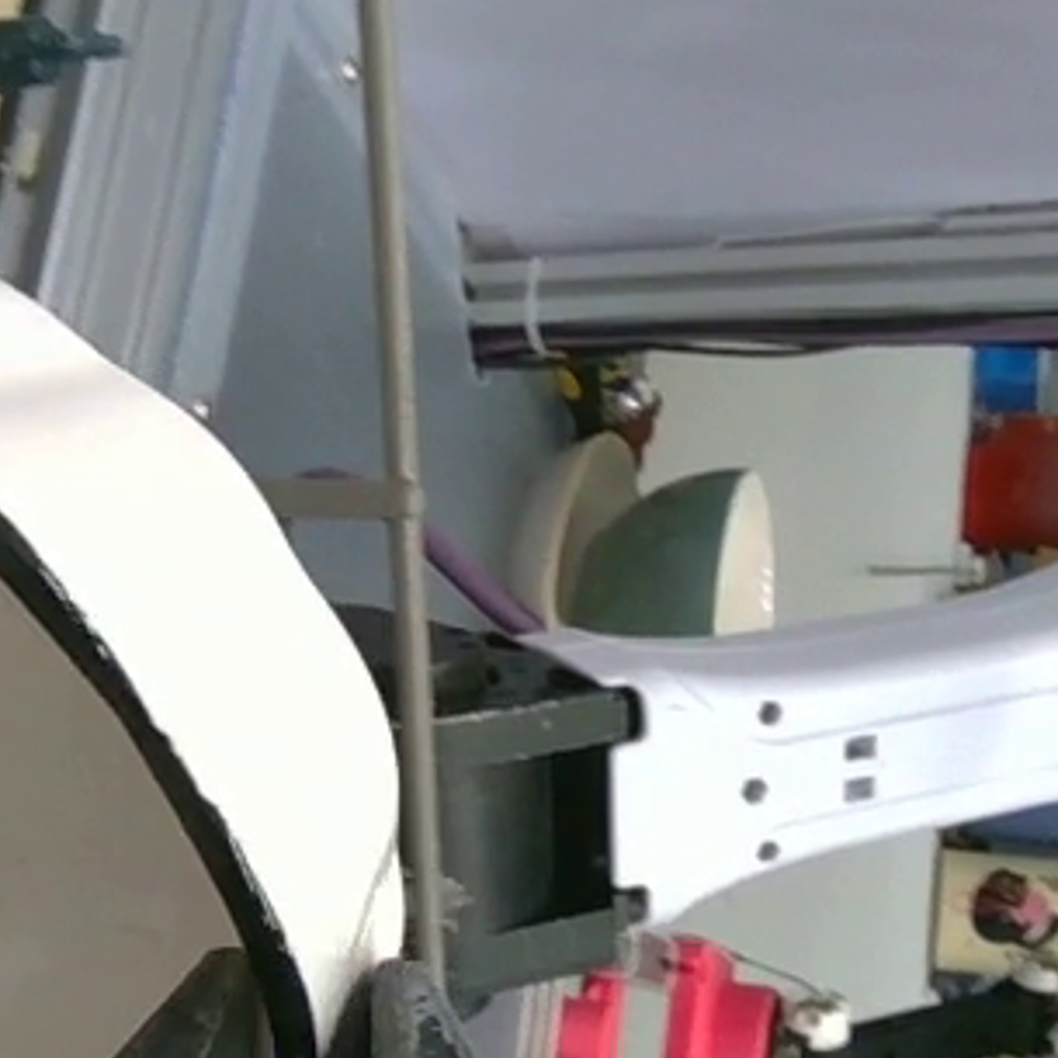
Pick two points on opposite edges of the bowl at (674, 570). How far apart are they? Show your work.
Actual size ≈ 9.0 cm
Edge pixels: (585, 558), (772, 551)
Size in pixels = √((772 − 585)² + (558 − 551)²) = 187 px
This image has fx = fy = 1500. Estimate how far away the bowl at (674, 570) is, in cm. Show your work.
Depth = focal length × actual size ÷ size in pixels = 1500 × 9.0 ÷ 187 = 72.2 cm
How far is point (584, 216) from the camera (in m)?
0.652
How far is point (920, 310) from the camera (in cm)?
62.5
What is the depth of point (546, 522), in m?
0.730
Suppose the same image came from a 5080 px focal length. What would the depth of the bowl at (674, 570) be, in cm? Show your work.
Depth = focal length × actual size ÷ size in pixels = 5080 × 9.0 ÷ 187 = 244.5 cm
